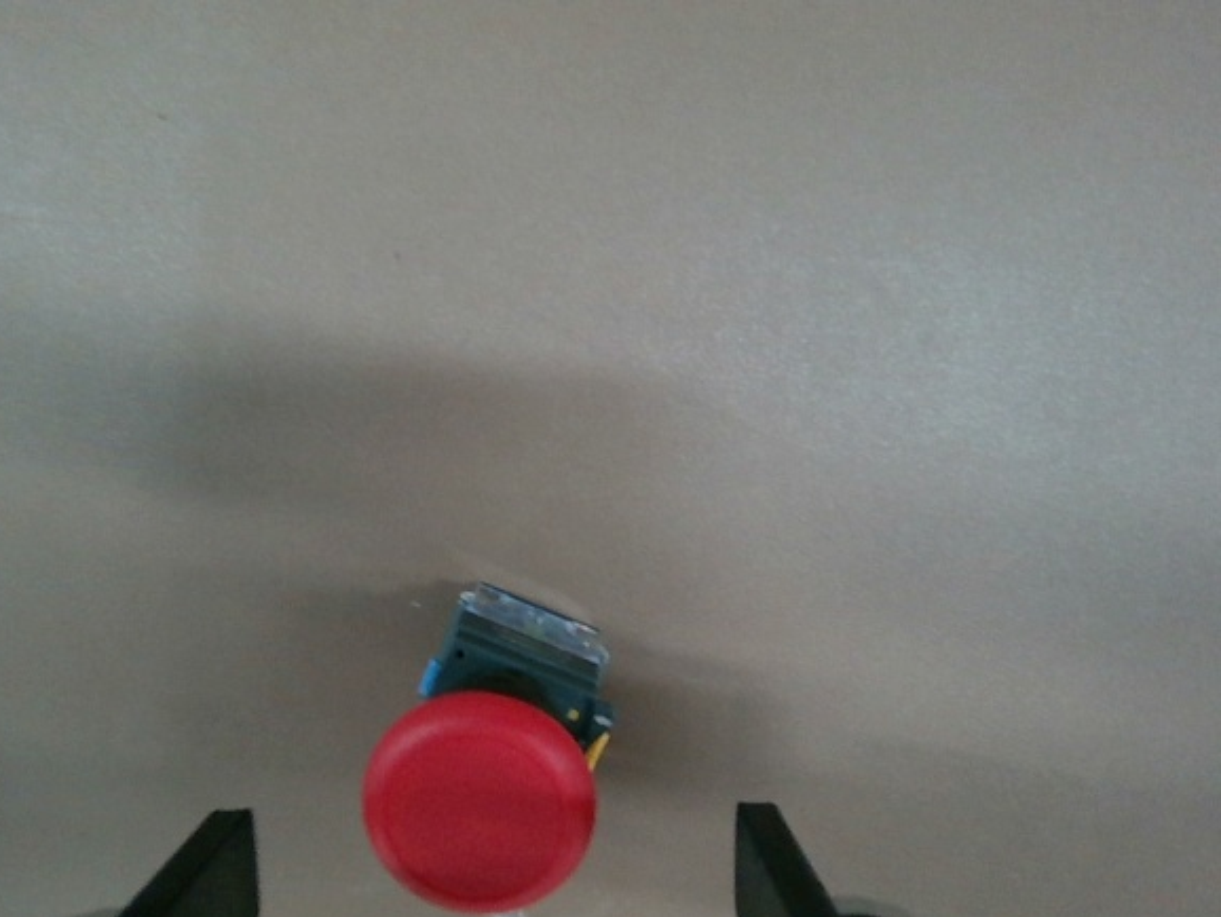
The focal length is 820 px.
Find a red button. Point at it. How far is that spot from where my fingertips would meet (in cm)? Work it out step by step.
Where the fingertips would meet: at (500, 825), depth: about 16.4 cm
Red button: at (476, 793), depth: about 14.3 cm
Ahead = object depth - fingertip depth = 14.3 - 16.4 = -2.1 cm
Right of the fingertips: about -0.3 cm
Down from the fingertips: about -1.4 cm
Distance = sqrt(ahead^2 + right^2 + down^2) = sqrt((-2.1)^2 + (-0.3)^2 + (-1.4)^2) = 2.5 cm
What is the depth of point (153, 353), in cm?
19.8
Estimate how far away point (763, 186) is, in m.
0.183
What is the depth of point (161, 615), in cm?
21.1
